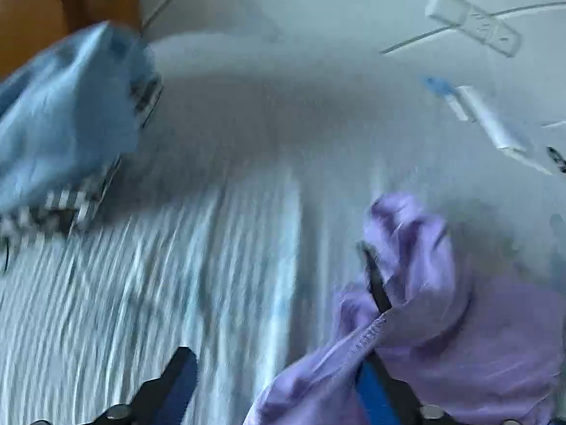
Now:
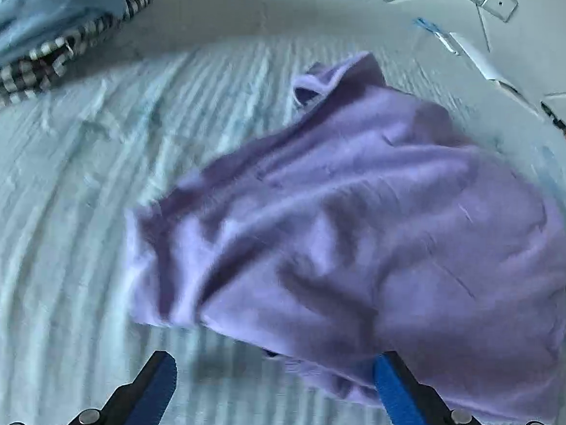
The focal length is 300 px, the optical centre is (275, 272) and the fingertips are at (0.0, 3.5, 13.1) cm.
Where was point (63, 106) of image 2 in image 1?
[101, 267]
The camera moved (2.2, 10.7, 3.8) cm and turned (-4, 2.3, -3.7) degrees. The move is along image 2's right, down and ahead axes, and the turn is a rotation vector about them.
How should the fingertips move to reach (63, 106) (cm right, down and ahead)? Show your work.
In image 1: (101, 267)
Lens distortion: too large to triangulate
Depth by eye ≈ 17.1 cm
Right of the camera ≈ -17.3 cm
Down from the camera ≈ -13.6 cm
From the fingertips = (right, down, depth) - fingertips = (-17.3, -13.6, 17.1) - (0.0, 3.5, 13.1) = (-17.3, -17.1, 4.0) cm
Between the fingers? no
